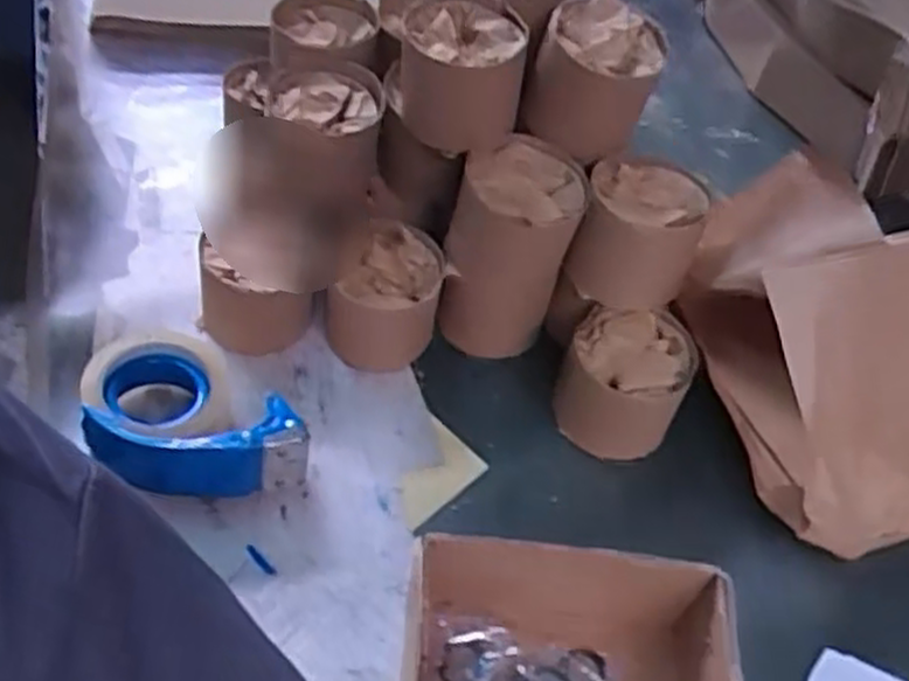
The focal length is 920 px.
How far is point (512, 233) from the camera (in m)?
0.688
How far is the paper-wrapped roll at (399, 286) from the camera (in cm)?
75.4
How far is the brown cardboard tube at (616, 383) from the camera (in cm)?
71.5
